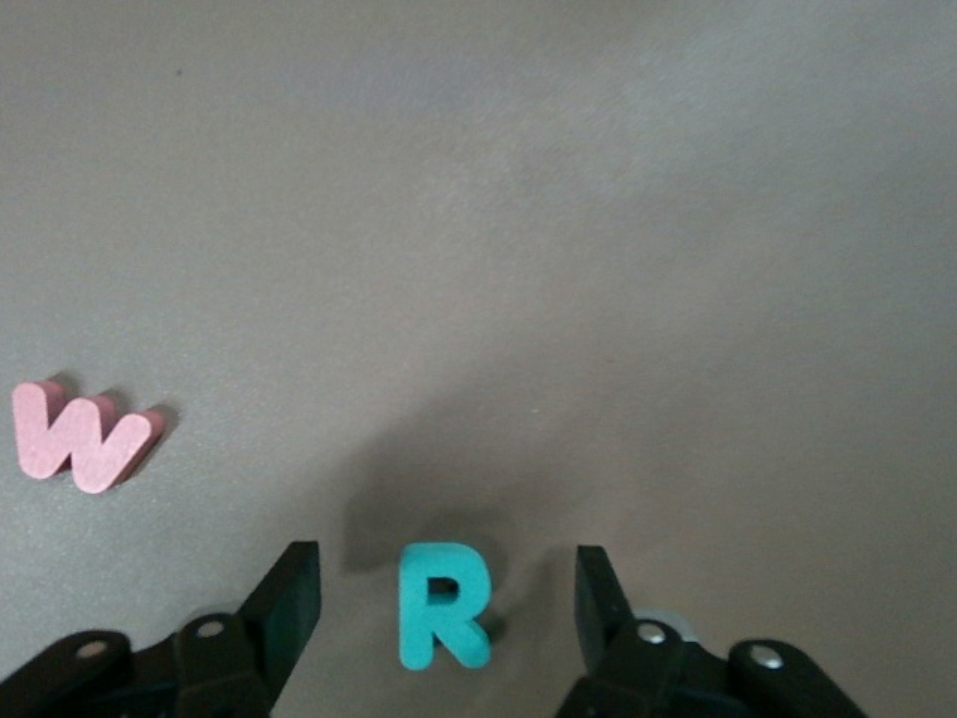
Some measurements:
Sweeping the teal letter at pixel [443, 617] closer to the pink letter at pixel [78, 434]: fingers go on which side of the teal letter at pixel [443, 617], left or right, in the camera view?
right
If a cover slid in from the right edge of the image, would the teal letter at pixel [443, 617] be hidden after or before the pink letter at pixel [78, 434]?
before
